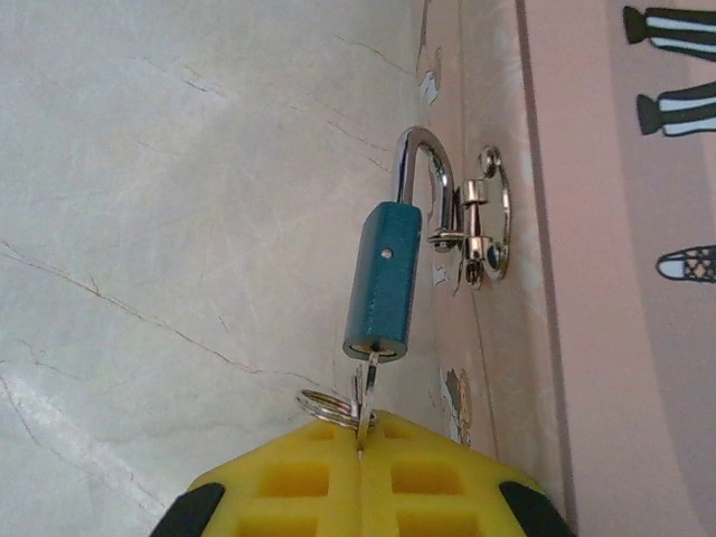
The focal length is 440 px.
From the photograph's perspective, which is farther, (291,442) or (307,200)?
(307,200)

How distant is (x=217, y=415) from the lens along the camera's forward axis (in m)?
0.142

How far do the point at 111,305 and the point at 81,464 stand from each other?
5.1 cm

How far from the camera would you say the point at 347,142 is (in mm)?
155

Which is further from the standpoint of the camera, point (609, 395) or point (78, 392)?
point (78, 392)

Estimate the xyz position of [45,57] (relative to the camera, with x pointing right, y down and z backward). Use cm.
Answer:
(-11.1, -7.7, -15.8)

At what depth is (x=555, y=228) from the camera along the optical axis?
67 millimetres

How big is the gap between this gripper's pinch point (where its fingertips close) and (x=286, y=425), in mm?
57

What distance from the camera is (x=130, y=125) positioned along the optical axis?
6.09 inches

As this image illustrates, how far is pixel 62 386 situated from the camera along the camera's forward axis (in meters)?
0.143

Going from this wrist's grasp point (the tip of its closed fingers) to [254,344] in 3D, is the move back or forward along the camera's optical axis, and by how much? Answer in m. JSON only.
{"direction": "forward", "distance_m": 0.053}

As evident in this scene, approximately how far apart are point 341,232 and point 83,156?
0.095m

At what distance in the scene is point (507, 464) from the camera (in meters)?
0.076

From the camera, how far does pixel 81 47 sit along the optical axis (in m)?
0.158

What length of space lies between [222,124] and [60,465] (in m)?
0.125

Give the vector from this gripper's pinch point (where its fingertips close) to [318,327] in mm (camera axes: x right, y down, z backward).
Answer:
(-13, -16, -54)

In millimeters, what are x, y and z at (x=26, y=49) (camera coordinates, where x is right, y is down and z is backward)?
(-118, -80, -158)

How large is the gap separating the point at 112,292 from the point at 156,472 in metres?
0.061

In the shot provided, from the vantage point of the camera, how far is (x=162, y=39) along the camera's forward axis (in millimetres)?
159

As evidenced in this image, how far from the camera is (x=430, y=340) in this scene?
146mm

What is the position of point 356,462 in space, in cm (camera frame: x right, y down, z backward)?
(0.1, 3.1, -7.0)

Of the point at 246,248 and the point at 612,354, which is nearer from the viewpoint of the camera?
the point at 612,354

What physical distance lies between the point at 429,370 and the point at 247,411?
0.061m

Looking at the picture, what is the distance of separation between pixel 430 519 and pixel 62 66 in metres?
0.186

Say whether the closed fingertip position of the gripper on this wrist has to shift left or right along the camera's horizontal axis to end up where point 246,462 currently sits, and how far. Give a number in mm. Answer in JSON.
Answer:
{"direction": "left", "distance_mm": 19}
